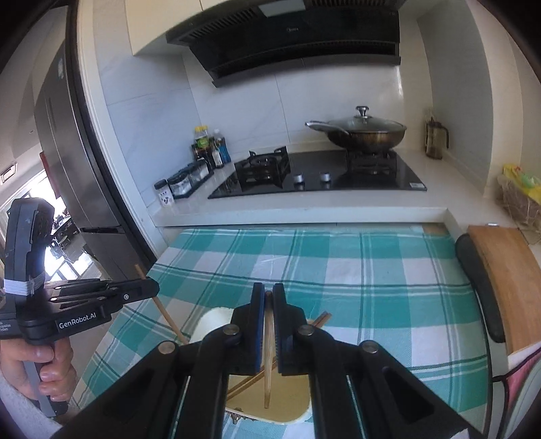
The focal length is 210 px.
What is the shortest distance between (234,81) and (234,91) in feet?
0.177

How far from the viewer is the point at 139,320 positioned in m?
0.414

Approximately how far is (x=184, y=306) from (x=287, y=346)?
42.8 cm

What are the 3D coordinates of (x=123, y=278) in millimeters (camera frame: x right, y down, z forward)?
(-1021, 321, 1199)

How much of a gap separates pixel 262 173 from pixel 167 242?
1.632 ft

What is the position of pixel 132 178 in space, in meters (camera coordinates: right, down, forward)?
(-0.510, -0.211, 0.650)

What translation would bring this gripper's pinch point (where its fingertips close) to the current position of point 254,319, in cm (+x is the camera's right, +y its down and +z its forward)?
(-0.7, 0.2, -4.1)

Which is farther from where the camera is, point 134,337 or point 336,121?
point 336,121

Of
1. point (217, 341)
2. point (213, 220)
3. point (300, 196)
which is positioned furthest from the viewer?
point (213, 220)

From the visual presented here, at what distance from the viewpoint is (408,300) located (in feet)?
1.027

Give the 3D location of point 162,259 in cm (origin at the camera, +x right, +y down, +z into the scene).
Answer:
(-33.3, 8.2, 59.7)

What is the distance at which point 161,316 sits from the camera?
41.6cm

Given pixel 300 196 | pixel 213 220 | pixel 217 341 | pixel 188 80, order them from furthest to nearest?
pixel 188 80 > pixel 213 220 > pixel 300 196 > pixel 217 341

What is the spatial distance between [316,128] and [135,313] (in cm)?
65.0

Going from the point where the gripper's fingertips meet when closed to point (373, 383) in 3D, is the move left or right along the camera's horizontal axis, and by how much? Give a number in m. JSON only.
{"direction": "right", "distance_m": 0.033}

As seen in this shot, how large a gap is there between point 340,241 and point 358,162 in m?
0.336

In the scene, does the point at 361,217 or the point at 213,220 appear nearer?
the point at 361,217

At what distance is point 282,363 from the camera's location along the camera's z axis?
2.62 inches

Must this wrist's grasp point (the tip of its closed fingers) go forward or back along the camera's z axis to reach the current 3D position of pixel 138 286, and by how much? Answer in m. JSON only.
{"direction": "forward", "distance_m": 0.041}

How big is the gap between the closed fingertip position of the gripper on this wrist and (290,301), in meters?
0.282

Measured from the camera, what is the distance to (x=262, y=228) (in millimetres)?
607

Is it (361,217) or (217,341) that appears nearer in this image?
(217,341)

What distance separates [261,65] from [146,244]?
93.1 centimetres

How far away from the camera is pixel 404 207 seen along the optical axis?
1.468ft

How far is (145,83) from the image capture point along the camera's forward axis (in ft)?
2.003

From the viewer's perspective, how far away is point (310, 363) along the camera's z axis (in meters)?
0.064

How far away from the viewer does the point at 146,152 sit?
700 mm
